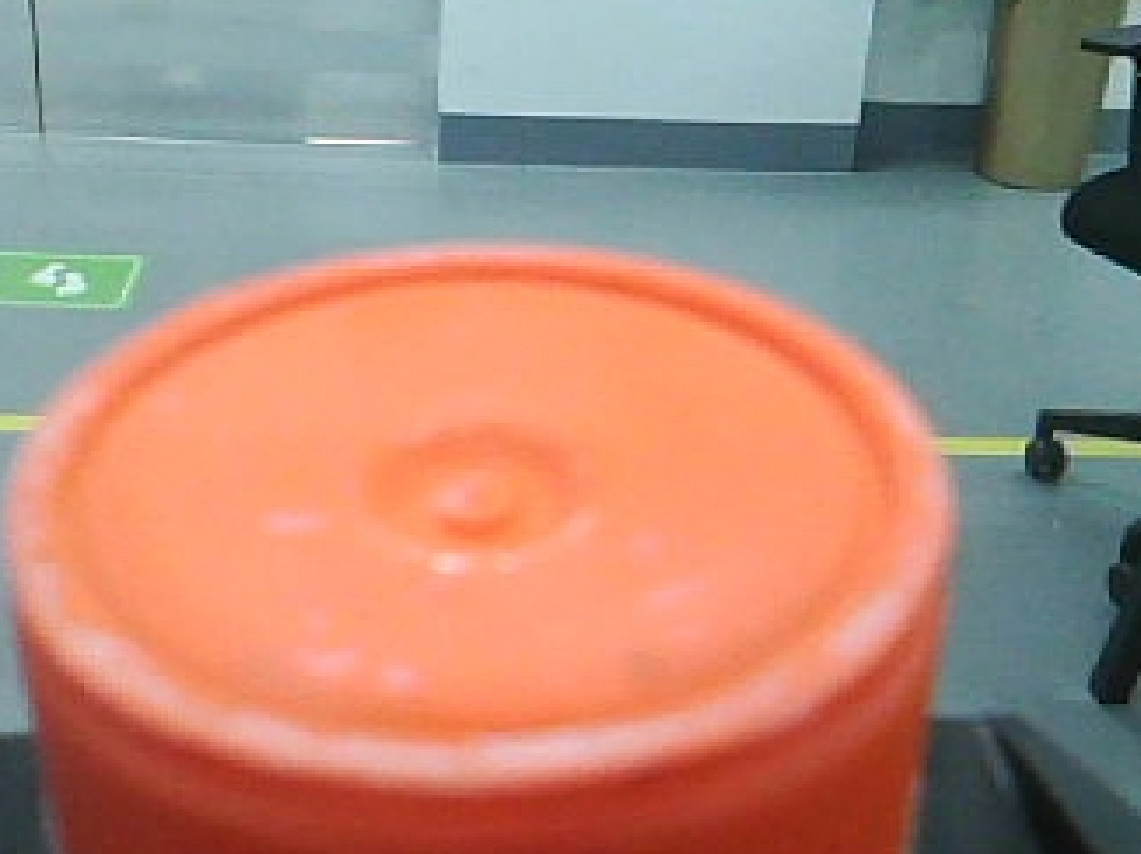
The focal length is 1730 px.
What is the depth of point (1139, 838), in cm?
8.8
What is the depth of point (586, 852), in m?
0.07
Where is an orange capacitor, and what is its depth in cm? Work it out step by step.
Pixel: (474, 638)
Opposite edges: (36, 756), (925, 756)
Apparent size = 925 − 36 = 889 px
Physical size ≈ 3.9 cm
Distance = focal length × physical size / apparent size = 1730 × 3.9 / 889 = 7.6 cm
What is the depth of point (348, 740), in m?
0.07
